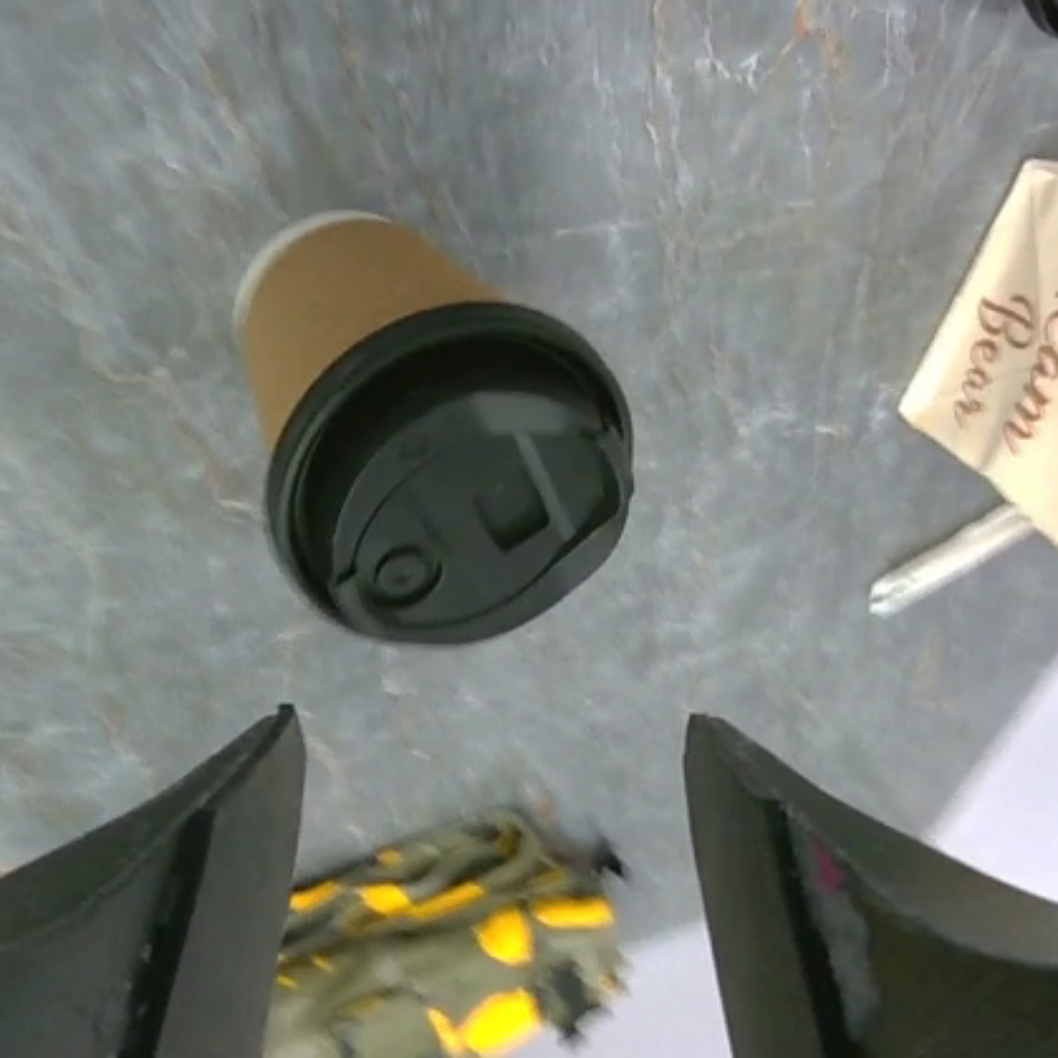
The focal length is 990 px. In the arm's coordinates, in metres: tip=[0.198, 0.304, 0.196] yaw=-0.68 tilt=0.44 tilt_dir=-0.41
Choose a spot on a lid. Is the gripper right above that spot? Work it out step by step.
Lid: pixel (450, 473)
Spot straight below the gripper: (330, 450)
Gap right in the picture: about 0.023 m
Gap up in the picture: about -0.007 m
Picture right, in the arm's axes = (cos(yaw), sin(yaw)) = (cos(-0.68), sin(-0.68)) = (0.778, -0.629)
Picture up, in the arm's axes = (-sin(yaw), cos(yaw)) = (0.629, 0.778)
Move = gap right * picture right + gap up * picture up = 0.023 * (0.778, -0.629) + (-0.007) * (0.629, 0.778) = (0.013, -0.020) m
Goal = tip + move = (0.198, 0.304) + (0.013, -0.020) = (0.211, 0.284) m
Length of the move = sqrt(0.013^2 + (-0.020)^2) = 0.024 m
Lined up (within 0.02 m)? 0.024 >= 0.02, so no
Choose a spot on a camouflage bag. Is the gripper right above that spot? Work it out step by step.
Camouflage bag: pixel (427, 958)
Spot straight below the gripper: (330, 450)
Gap right in the picture: about 0.027 m
Gap up in the picture: about -0.380 m
Picture right, in the arm's axes = (cos(yaw), sin(yaw)) = (cos(-0.68), sin(-0.68)) = (0.778, -0.629)
Picture up, in the arm's axes = (-sin(yaw), cos(yaw)) = (0.629, 0.778)
Move = gap right * picture right + gap up * picture up = 0.027 * (0.778, -0.629) + (-0.380) * (0.629, 0.778) = (-0.218, -0.313) m
Goal = tip + move = (0.198, 0.304) + (-0.218, -0.313) = (-0.020, -0.009) m
Length of the move = sqrt((-0.218)^2 + (-0.313)^2) = 0.381 m
Lined up (within 0.02 m)? 0.381 >= 0.02, so no
